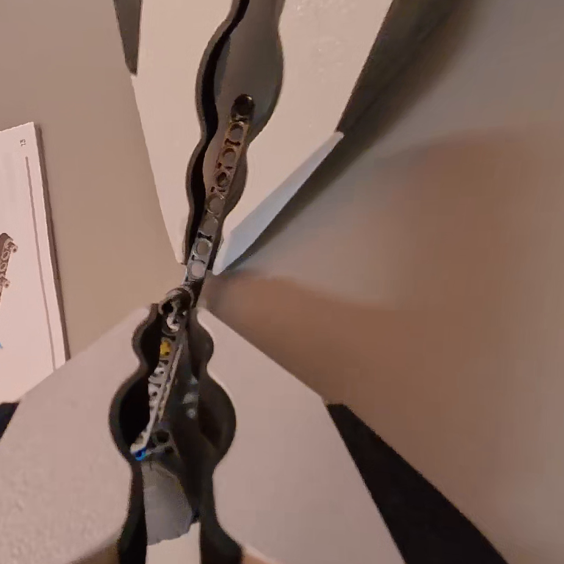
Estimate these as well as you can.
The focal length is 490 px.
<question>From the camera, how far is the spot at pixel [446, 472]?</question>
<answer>18.7 centimeters</answer>
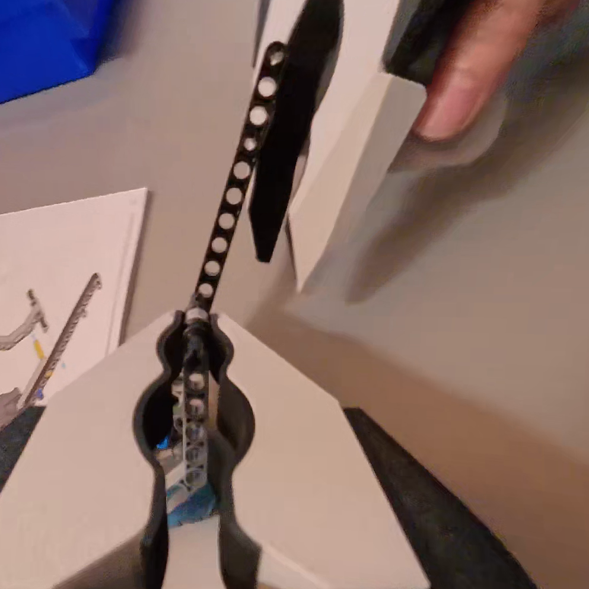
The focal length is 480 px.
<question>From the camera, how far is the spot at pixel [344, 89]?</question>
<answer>13.9 centimeters</answer>
